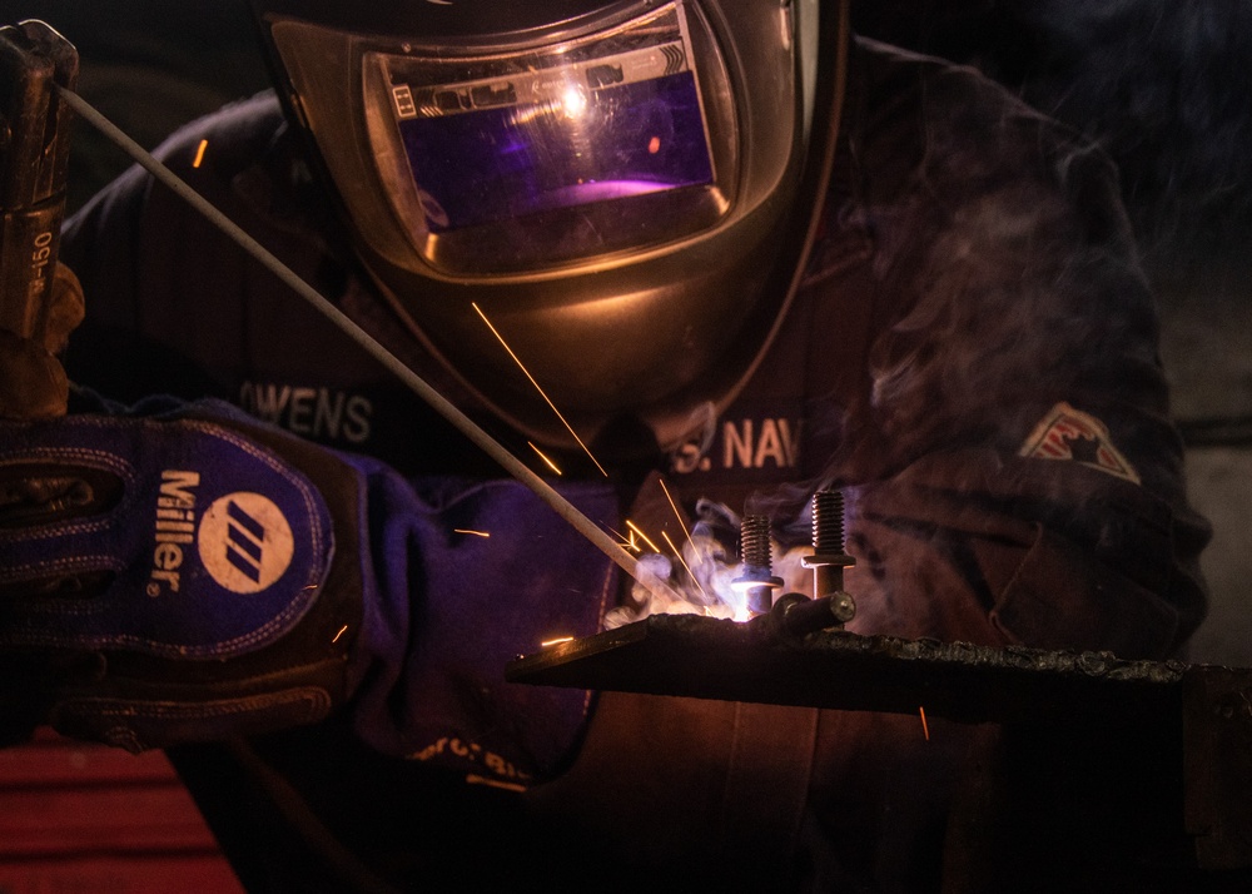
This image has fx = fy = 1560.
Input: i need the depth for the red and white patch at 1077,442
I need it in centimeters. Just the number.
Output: 68.1
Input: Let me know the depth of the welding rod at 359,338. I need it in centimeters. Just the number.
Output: 58.6
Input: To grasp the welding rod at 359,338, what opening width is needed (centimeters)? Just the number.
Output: 0.4
